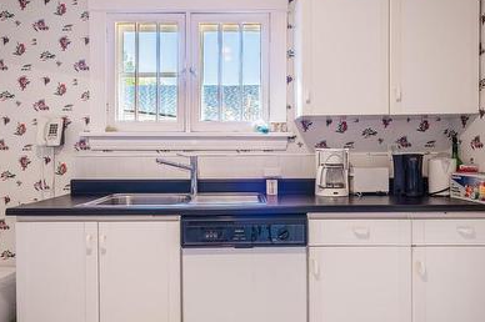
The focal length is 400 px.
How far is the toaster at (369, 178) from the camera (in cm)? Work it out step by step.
Edge pixels: (349, 180), (389, 180)
Physical size across the line of sight: about 22.9 cm
Apparent size = 389 - 349 = 40 px
Depth = focal length * physical size / apparent size = 400 * 22.9 / 40 = 229.0 cm
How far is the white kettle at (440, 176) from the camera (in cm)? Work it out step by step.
Edge pixels: (442, 157), (442, 195)
Physical size across the line of sight: about 21.9 cm
Apparent size = 195 - 157 = 38 px
Depth = focal length * physical size / apparent size = 400 * 21.9 / 38 = 230.5 cm
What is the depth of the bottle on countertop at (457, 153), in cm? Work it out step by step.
Edge pixels: (453, 134), (458, 168)
Physical size across the line of sight: about 20.5 cm
Apparent size = sqrt((458 - 453)^2 + (168 - 134)^2) = 34 px
Depth = focal length * physical size / apparent size = 400 * 20.5 / 34 = 241.2 cm
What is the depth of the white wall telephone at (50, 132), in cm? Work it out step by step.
Edge pixels: (50, 117), (50, 147)
Physical size across the line of sight: about 18.3 cm
Apparent size = 147 - 117 = 30 px
Depth = focal length * physical size / apparent size = 400 * 18.3 / 30 = 244.0 cm
